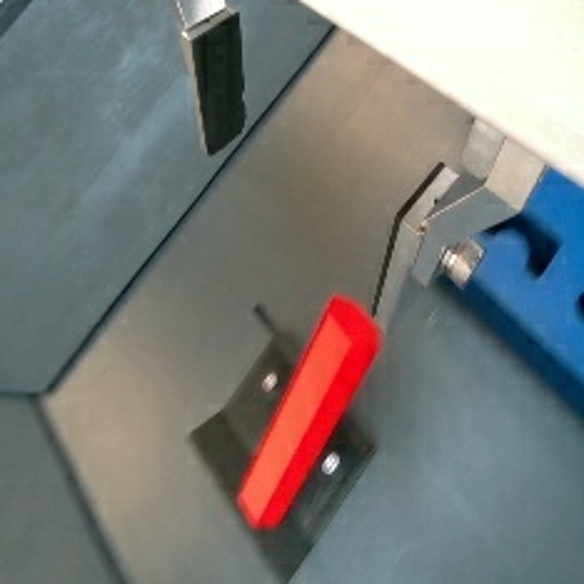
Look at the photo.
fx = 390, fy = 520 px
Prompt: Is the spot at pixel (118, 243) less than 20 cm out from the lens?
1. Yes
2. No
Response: 2.

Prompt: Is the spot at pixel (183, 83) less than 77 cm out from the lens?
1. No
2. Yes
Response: 2.

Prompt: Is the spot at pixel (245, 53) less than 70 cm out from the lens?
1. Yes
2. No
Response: 1.

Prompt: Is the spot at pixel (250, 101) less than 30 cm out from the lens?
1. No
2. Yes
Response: 1.

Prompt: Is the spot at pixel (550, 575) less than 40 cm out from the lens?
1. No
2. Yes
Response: 2.

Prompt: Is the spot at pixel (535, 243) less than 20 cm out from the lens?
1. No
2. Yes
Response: 1.

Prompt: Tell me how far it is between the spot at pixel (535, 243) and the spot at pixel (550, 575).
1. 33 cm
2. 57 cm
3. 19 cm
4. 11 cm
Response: 3.

